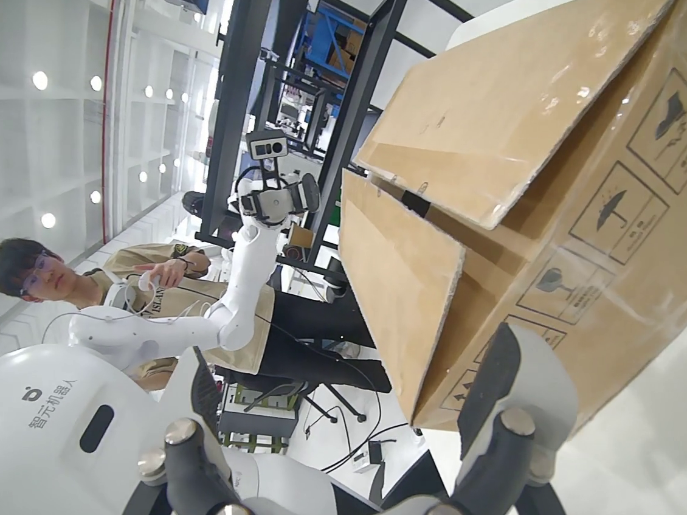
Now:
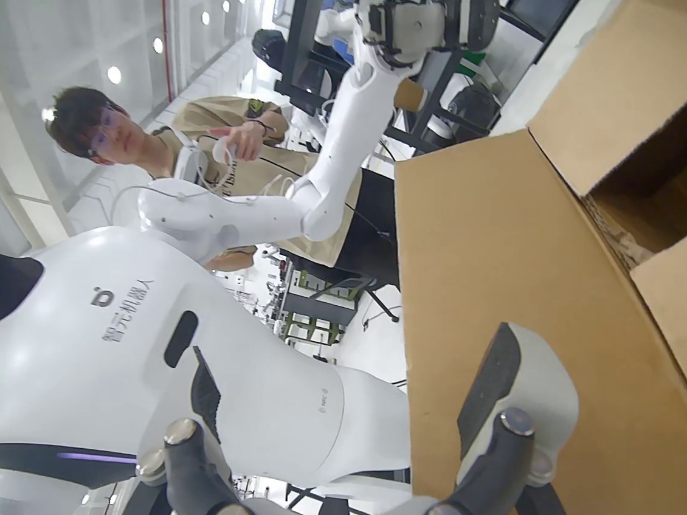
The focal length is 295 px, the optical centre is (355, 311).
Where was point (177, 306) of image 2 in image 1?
[95, 401]
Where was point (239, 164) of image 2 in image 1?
[165, 295]
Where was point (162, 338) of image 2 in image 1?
[80, 427]
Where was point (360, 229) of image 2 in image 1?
[277, 338]
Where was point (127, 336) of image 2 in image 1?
[50, 424]
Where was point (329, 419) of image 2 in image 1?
hidden
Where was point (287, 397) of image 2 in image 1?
hidden
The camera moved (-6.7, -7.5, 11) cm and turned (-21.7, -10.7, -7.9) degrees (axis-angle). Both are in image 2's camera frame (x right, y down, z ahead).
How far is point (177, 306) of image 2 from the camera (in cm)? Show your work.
Same point in image 1: (95, 401)
Lens distortion: too large to triangulate
Depth ≈ 32.2 cm
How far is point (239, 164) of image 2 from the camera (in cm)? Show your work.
Same point in image 1: (165, 295)
Lens distortion: small
With the camera's turn undone = (165, 295) rotated by (21.7, 10.7, 7.9) degrees = (231, 159)
Shift in x = 231 - 239 = -8 px, too small to triangulate
Depth ≈ 86.0 cm
